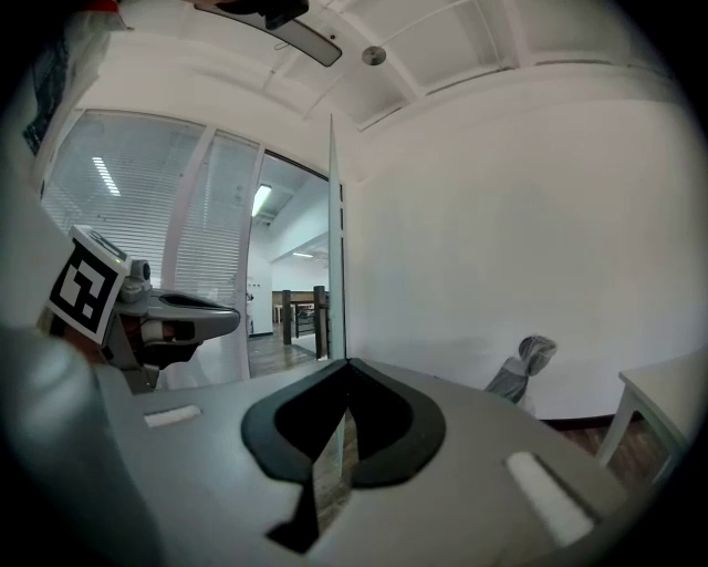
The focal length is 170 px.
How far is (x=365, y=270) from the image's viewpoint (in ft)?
5.323

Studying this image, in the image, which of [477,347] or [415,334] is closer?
[477,347]

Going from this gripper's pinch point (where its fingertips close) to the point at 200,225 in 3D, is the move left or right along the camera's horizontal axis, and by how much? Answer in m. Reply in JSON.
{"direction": "left", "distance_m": 0.848}

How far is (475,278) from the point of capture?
3.222ft

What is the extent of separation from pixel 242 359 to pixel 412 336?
47.42 inches

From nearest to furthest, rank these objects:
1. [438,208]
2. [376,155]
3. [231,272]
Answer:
[231,272]
[438,208]
[376,155]

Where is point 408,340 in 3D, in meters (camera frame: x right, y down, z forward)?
(0.452, 0.509, 1.284)

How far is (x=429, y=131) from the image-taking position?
1214mm

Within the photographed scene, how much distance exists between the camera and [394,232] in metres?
1.431

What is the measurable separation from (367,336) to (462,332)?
847 millimetres

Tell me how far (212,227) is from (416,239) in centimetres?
141.3

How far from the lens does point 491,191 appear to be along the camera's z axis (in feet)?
2.911

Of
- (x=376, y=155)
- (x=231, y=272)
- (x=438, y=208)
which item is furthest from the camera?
(x=376, y=155)

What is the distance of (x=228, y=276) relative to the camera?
83.3cm

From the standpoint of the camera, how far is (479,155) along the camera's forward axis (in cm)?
91.8

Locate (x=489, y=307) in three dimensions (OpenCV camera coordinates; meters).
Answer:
(0.883, 0.189, 0.905)

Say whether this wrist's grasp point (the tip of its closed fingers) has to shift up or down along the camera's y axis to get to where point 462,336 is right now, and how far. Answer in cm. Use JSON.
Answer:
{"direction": "down", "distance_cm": 34.9}

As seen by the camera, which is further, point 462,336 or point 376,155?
point 376,155

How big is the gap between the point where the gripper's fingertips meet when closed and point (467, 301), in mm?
1201

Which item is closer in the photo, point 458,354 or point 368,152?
point 458,354

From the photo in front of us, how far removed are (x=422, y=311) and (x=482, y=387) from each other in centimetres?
70.4

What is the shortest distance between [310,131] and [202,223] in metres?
1.355

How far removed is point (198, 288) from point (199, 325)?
90.1 centimetres

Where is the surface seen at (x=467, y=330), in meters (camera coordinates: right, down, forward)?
(0.780, 0.359, 0.992)

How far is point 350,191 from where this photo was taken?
164.6 centimetres

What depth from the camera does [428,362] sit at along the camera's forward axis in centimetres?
115.1

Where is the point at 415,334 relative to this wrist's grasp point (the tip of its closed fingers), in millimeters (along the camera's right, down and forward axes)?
(500, 399, 1144)
